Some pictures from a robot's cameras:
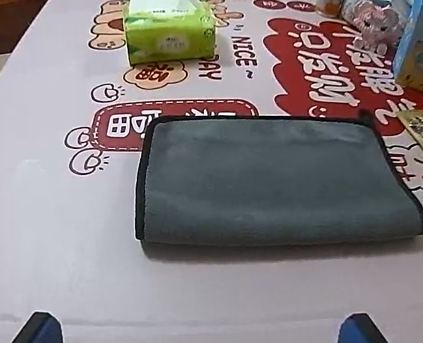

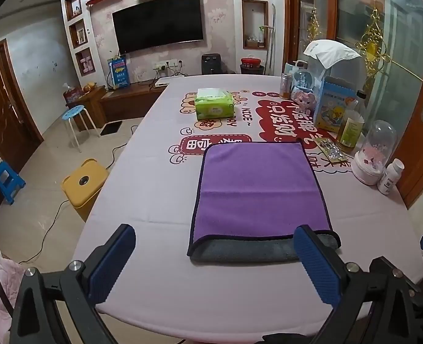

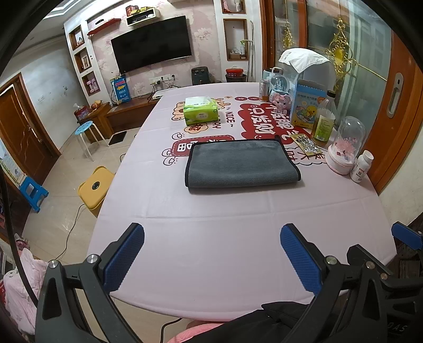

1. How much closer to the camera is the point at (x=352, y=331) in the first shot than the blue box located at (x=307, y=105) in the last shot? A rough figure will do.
39 centimeters
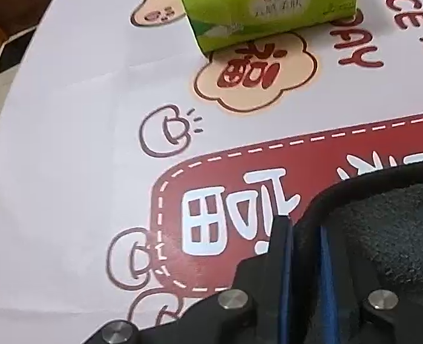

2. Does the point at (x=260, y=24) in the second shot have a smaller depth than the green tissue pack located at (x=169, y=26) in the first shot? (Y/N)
N
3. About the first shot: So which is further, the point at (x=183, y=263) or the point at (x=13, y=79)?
the point at (x=13, y=79)
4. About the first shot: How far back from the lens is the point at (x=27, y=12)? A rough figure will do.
around 186 centimeters
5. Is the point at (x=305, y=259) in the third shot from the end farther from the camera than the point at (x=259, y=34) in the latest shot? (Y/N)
N
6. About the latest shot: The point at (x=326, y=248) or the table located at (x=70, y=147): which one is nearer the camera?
the point at (x=326, y=248)
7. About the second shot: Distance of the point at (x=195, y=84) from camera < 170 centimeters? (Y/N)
Y
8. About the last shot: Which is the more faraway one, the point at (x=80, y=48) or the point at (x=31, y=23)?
the point at (x=31, y=23)
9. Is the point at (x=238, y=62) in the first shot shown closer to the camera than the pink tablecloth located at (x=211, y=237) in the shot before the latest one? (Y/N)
N
